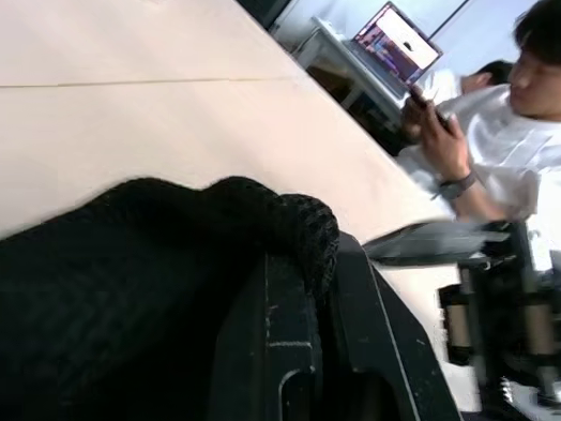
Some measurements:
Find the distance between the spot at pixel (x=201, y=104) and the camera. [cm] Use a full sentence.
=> Looking through the camera, the spot at pixel (x=201, y=104) is about 35.9 cm away.
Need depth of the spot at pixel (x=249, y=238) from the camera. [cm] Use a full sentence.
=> The estimated depth of the spot at pixel (x=249, y=238) from the camera is 8.3 cm.
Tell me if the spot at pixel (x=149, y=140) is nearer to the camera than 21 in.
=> yes
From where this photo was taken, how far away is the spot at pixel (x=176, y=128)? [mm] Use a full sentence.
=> Seen from the camera, the spot at pixel (x=176, y=128) lies at a depth of 307 mm.
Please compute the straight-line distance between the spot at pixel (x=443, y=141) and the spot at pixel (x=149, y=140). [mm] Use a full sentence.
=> The estimated distance from the spot at pixel (x=149, y=140) to the spot at pixel (x=443, y=141) is 767 mm.
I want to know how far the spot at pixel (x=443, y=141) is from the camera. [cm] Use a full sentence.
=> In this image, the depth of the spot at pixel (x=443, y=141) is roughly 90.1 cm.
